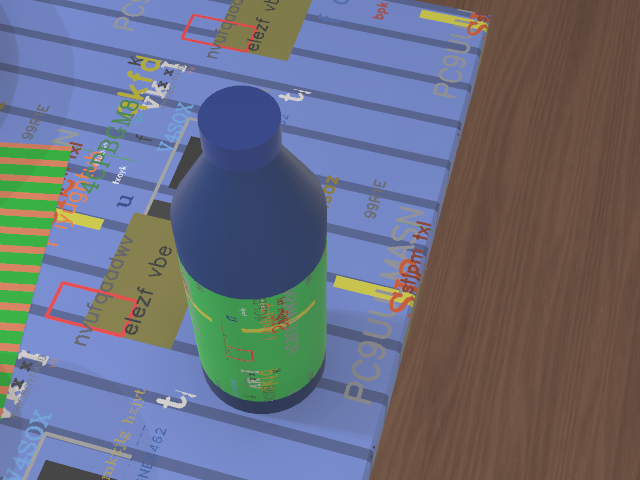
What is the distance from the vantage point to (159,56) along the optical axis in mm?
644

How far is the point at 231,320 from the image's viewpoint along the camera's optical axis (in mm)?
435

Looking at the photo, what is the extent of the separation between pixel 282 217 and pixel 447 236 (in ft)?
4.030

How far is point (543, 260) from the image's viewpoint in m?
1.582

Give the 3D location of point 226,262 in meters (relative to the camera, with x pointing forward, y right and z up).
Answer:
(0.401, -0.036, -0.009)

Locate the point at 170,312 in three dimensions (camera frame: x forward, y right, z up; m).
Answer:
(0.544, -0.078, -0.038)

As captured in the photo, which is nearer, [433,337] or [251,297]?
[251,297]

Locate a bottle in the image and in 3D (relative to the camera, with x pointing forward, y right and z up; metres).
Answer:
(253, 256), at (0.399, -0.025, -0.006)

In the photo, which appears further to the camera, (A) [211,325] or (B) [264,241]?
(A) [211,325]

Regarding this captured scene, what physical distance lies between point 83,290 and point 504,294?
3.530 feet

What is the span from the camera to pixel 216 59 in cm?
64.2

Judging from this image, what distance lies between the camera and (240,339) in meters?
0.448

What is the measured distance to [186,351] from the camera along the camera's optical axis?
1.743 ft

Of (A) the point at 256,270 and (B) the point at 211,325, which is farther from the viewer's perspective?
(B) the point at 211,325

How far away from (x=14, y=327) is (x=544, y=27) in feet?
4.879

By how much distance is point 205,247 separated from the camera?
402 mm

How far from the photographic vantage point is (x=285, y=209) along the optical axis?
39.5cm

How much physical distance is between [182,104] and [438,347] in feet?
3.096
